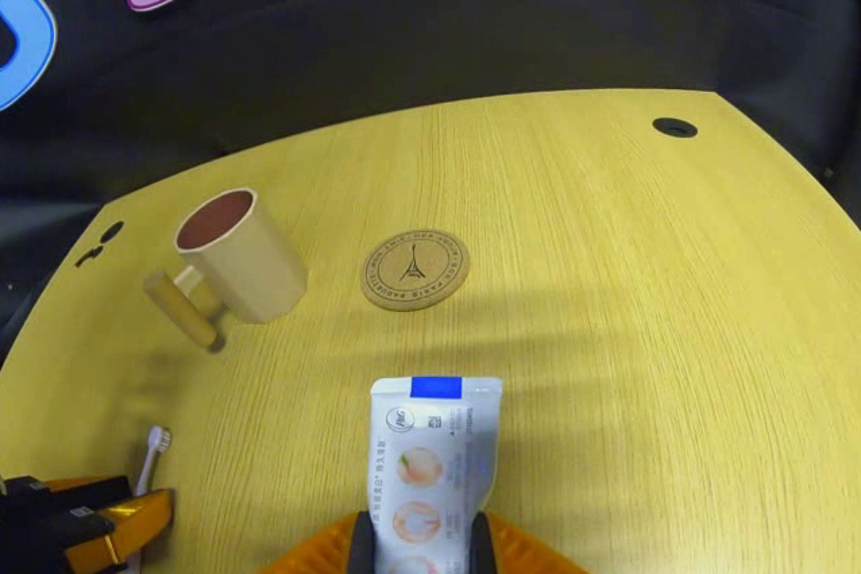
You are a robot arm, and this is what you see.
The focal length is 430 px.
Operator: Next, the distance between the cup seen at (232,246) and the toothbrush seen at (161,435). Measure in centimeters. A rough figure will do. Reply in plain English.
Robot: A straight line from the cup seen at (232,246) to the toothbrush seen at (161,435) would be 18 cm long.
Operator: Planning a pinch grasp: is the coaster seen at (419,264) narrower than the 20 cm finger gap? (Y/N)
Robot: Y
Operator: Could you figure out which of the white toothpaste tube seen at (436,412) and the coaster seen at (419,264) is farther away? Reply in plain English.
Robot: In terms of distance to the camera, between the white toothpaste tube seen at (436,412) and the coaster seen at (419,264) the larger belongs to the coaster.
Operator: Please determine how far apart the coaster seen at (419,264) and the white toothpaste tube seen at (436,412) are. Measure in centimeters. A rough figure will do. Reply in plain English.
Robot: The estimated distance from the white toothpaste tube seen at (436,412) to the coaster seen at (419,264) is 23 cm.
